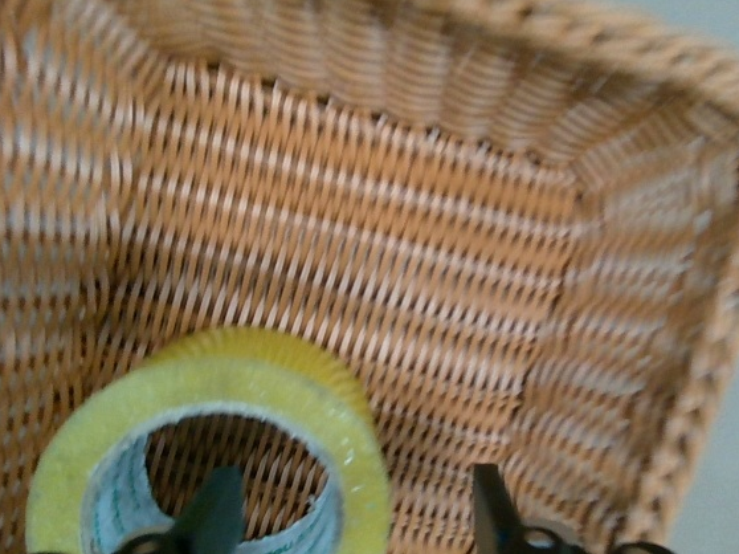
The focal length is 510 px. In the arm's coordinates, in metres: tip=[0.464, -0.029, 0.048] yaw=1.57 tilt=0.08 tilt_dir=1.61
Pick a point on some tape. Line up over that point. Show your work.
Tape: pixel (90, 500)
Going straight down, the gripper lands at: (356, 484)
Gap right in the picture ≈ -0.085 m
Gap up in the picture ≈ -0.003 m
Picture right, in the arm's axes = (cos(yaw), sin(yaw)) = (cos(1.57), sin(1.57)) = (0.001, 1.000)
Picture up, in the arm's axes = (-sin(yaw), cos(yaw)) = (-1.000, 0.001)
Move = gap right × picture right + gap up × picture up = -0.085 × (0.001, 1.000) + (-0.003) × (-1.000, 0.001) = (0.003, -0.085) m
New position = tip + move = (0.464, -0.029) + (0.003, -0.085) = (0.467, -0.114) m
Length of the move = √(0.003² + (-0.085)²) = 0.085 m
Already lined up (within 0.02 m)? 0.085 ≥ 0.02, so no
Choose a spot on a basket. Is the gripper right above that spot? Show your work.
Basket: pixel (509, 192)
Going straight down, the gripper lands at: (356, 484)
Gap right in the picture ≈ 0.060 m
Gap up in the picture ≈ 0.094 m
Picture right, in the arm's axes = (cos(yaw), sin(yaw)) = (cos(1.57), sin(1.57)) = (0.001, 1.000)
Picture up, in the arm's axes = (-sin(yaw), cos(yaw)) = (-1.000, 0.001)
Move = gap right × picture right + gap up × picture up = 0.060 × (0.001, 1.000) + 0.094 × (-1.000, 0.001) = (-0.094, 0.060) m
New position = tip + move = (0.464, -0.029) + (-0.094, 0.060) = (0.370, 0.031) m
Length of the move = √((-0.094)² + 0.060²) = 0.112 m
Lined up (within 0.02 m)? 0.112 ≥ 0.02, so no
